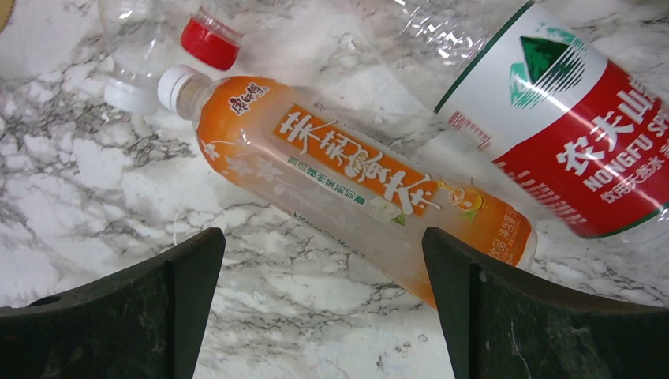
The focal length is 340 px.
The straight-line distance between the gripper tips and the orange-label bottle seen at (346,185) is 3 cm.
